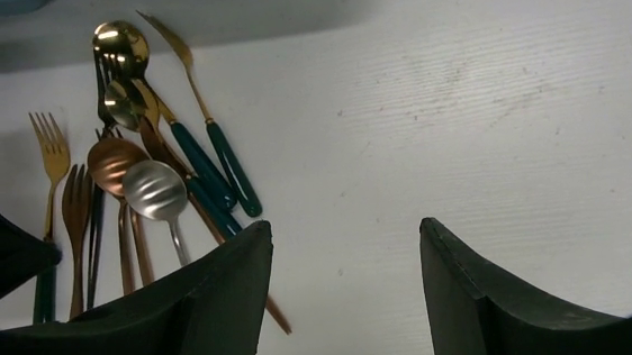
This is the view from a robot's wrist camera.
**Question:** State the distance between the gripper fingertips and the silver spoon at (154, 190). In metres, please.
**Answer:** 0.246 m, roughly.

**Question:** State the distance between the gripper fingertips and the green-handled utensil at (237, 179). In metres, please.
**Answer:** 0.219 m, roughly.

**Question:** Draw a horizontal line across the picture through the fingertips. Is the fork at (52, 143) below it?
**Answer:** No.

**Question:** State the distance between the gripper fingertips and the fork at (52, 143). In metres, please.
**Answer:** 0.343 m, roughly.

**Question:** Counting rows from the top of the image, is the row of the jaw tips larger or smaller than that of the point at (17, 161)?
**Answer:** The row number is larger for the jaw tips.

